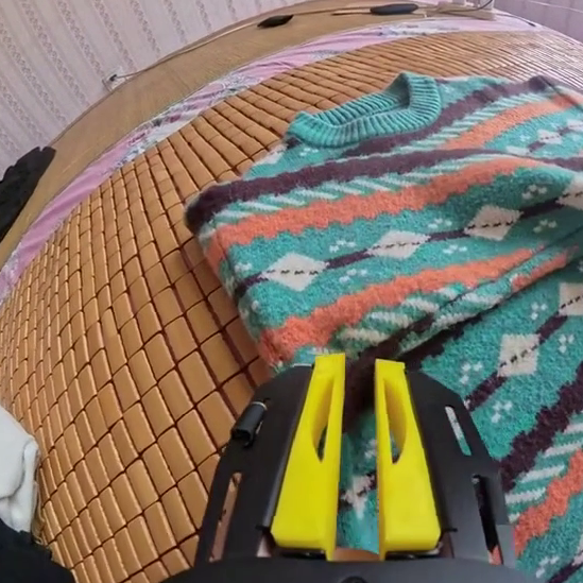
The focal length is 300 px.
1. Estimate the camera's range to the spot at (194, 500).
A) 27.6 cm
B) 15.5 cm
A
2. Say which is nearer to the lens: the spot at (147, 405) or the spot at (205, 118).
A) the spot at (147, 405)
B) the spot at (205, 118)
A
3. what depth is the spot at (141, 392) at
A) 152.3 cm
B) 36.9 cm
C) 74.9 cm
B
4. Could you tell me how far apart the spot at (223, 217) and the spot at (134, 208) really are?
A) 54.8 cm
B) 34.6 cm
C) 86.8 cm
B
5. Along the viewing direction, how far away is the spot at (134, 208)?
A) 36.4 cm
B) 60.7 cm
B
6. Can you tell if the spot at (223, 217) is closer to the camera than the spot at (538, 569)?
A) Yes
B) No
B
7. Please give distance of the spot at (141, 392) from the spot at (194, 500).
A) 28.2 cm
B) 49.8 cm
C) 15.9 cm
C
